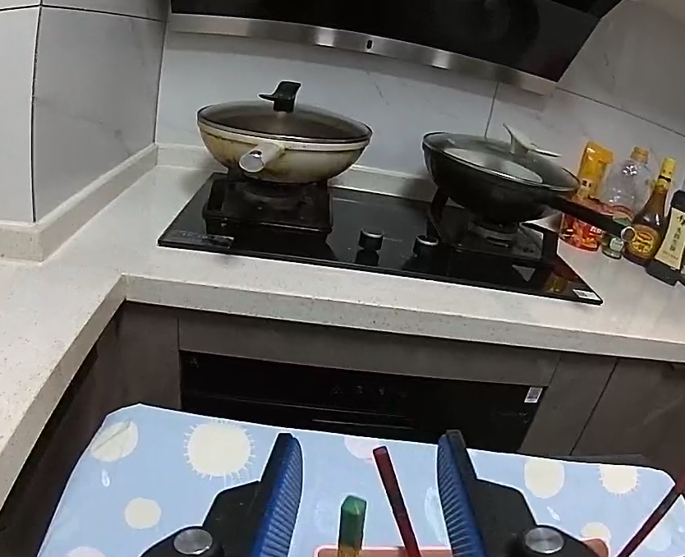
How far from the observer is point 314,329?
2.296ft

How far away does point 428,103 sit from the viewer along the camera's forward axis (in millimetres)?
1131

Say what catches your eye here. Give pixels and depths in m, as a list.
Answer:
- black hob [376,247]: 0.814 m
- blue patterned cloth [170,501]: 0.397 m
- dark red chopstick [407,536]: 0.234 m

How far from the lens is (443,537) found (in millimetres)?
410

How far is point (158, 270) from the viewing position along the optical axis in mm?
662

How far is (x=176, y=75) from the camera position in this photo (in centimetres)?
107.7

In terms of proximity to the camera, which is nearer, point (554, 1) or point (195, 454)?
point (195, 454)

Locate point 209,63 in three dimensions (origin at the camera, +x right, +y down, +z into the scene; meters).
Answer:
(-0.311, -0.499, 1.070)

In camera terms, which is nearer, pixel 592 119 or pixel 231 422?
pixel 231 422

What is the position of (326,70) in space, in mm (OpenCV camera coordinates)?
(-40, -478, 1092)

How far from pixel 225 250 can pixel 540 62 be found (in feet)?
2.618

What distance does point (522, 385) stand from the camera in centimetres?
77.3

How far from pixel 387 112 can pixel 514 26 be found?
35.8 cm

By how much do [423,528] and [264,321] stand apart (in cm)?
37.0

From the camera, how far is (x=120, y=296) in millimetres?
633

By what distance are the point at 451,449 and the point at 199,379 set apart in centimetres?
68.9

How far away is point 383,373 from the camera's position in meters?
0.743
